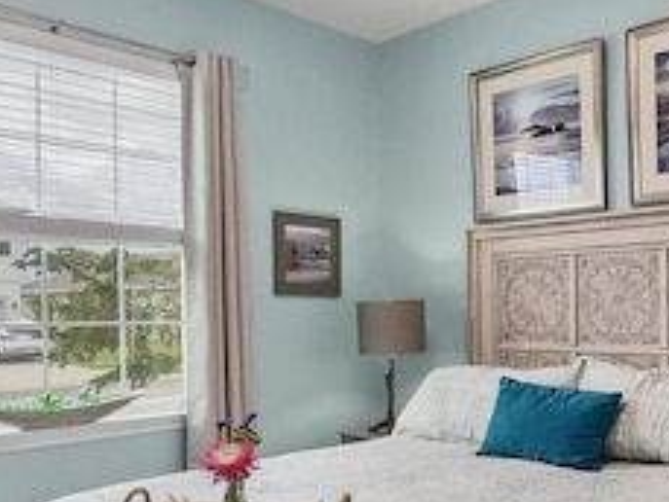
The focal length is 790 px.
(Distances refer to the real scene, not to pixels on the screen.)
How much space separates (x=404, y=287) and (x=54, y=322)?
1.74 metres

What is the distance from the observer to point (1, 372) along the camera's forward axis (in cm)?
321

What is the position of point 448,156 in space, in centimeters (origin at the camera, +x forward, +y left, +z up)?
(402, -61, 47)

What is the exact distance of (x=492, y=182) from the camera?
376cm

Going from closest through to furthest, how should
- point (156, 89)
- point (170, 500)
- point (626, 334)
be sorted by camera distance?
point (170, 500), point (626, 334), point (156, 89)

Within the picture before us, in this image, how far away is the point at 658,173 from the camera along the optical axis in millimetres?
3046

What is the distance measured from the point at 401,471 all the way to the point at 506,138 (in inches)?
72.2

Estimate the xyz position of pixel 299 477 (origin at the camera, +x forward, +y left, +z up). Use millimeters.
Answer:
(2476, 95, -721)

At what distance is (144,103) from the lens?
3.61 meters

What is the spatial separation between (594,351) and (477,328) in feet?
2.15

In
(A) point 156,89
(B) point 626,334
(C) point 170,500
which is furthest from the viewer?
(A) point 156,89

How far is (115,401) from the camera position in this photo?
3418 millimetres

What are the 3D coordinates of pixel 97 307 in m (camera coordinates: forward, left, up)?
(3.46, 0.95, -0.25)

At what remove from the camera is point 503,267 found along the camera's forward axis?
11.8 ft

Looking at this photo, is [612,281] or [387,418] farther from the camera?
[387,418]

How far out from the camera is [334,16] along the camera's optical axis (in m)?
4.13

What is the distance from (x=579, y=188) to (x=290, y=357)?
162 centimetres

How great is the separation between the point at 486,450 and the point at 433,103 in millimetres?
2077

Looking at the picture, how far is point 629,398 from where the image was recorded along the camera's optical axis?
8.33 feet

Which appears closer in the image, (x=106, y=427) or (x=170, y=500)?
(x=170, y=500)

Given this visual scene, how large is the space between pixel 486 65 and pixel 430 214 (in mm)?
793

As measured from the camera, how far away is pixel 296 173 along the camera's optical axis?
404 cm
